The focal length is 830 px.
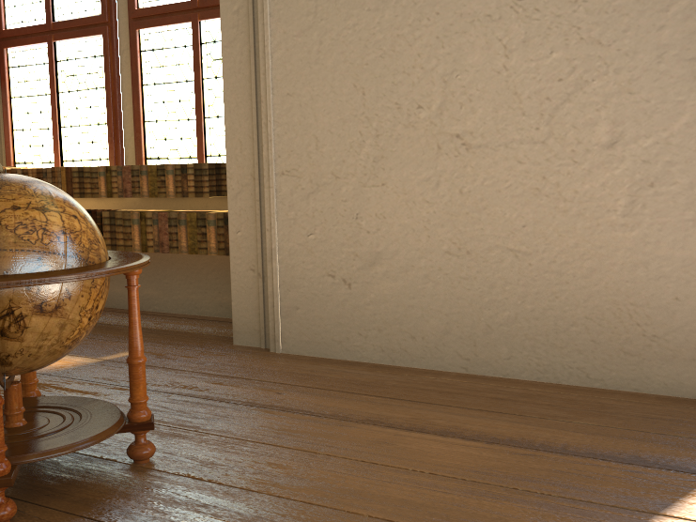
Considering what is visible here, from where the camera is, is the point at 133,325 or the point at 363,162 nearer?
the point at 133,325

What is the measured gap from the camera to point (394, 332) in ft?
18.9

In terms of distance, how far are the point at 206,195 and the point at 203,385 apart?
205 cm

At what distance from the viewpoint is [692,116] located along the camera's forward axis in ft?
15.1

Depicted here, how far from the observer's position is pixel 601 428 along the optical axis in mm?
4301

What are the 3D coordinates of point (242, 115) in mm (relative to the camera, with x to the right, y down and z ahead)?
(-798, -1109, 6311)

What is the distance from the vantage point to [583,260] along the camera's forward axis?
5.02 m

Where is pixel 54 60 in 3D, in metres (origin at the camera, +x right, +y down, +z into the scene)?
(-2.99, -2.04, 8.48)

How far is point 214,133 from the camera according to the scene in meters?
7.60

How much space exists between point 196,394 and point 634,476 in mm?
2667

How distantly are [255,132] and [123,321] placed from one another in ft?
8.38

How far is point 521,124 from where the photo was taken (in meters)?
5.12

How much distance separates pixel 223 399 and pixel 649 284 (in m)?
2.61

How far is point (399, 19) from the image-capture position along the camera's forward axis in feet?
17.9

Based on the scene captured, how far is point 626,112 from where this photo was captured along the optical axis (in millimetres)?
4792

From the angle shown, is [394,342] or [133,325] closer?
[133,325]

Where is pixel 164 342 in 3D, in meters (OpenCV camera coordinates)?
(-1.48, 0.66, 6.77)

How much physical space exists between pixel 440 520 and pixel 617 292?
2.24 metres

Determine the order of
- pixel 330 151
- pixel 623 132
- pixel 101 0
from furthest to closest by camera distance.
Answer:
pixel 101 0 → pixel 330 151 → pixel 623 132

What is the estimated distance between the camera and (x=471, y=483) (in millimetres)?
3615

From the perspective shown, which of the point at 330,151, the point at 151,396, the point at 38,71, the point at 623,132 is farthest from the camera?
the point at 38,71

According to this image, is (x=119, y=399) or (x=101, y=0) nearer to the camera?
(x=119, y=399)

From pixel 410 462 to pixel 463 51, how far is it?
2.69 metres
